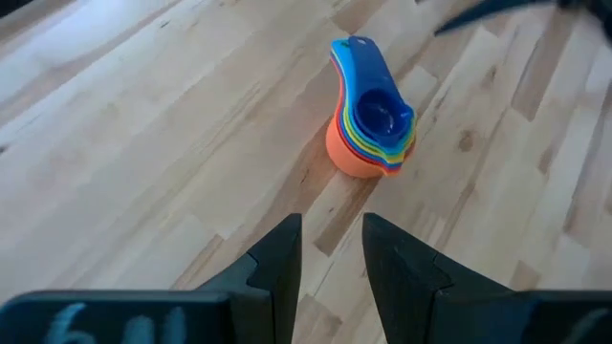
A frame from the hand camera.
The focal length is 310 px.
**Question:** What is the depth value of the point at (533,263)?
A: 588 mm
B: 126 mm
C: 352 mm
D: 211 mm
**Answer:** C

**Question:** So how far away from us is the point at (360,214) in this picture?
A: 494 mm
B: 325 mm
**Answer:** B

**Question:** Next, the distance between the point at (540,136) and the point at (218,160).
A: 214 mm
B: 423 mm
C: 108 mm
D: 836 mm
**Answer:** B

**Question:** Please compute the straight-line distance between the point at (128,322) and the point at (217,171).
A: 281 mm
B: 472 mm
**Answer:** A

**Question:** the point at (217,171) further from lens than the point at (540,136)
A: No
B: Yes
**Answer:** A

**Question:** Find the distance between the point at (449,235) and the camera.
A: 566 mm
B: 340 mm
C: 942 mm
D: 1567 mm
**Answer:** B

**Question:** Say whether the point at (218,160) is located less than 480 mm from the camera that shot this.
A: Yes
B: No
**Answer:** A

